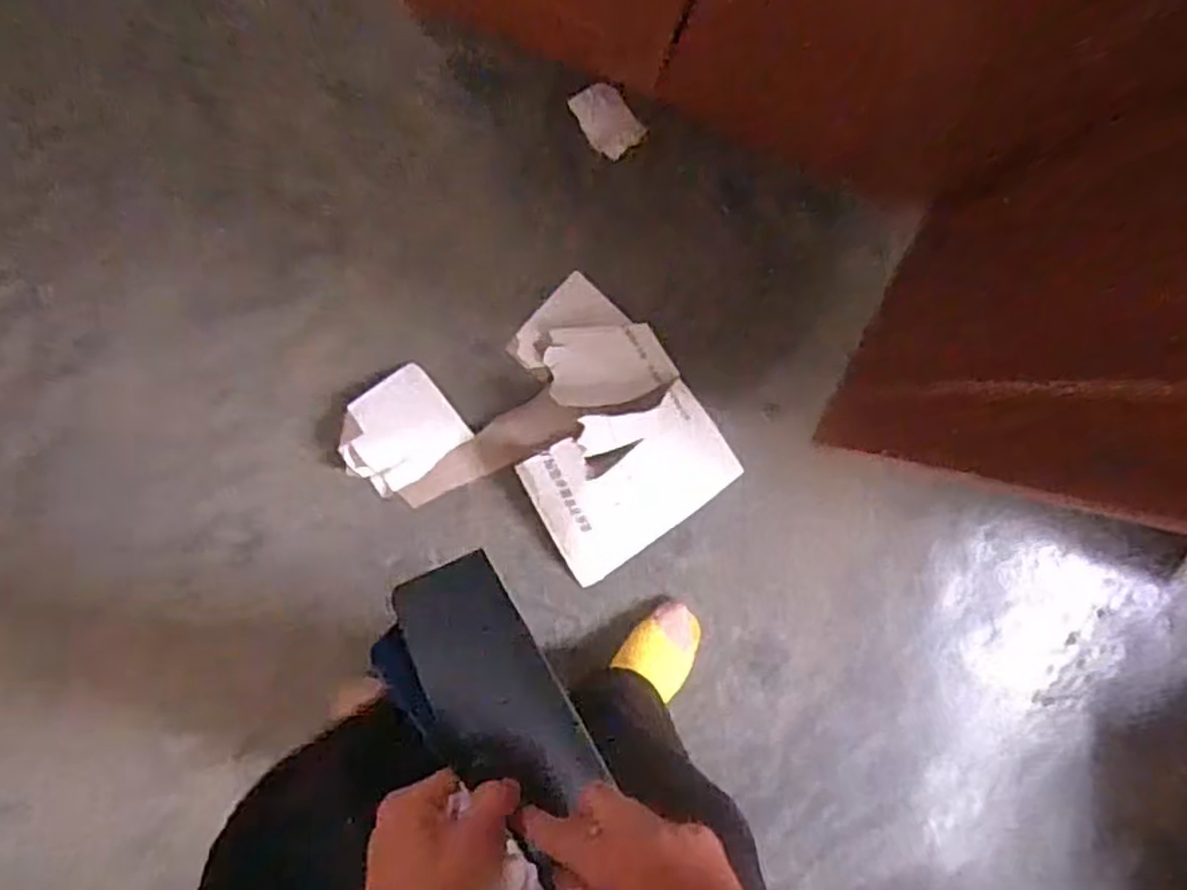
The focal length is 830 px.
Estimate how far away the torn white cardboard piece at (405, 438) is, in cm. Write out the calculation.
Opposite edges: (346, 471), (444, 395)
Actual size ≈ 15.5 cm
Size in pixels = sqrt((444 - 346)^2 + (471 - 395)^2) = 124 px
Depth = focal length * actual size / size in pixels = 830 * 15.5 / 124 = 103.8 cm
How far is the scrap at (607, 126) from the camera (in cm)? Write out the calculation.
Opposite edges: (582, 89), (626, 152)
Actual size ≈ 9.6 cm
Size in pixels = sqrt((626 - 582)^2 + (152 - 89)^2) = 77 px
Depth = focal length * actual size / size in pixels = 830 * 9.6 / 77 = 103.5 cm
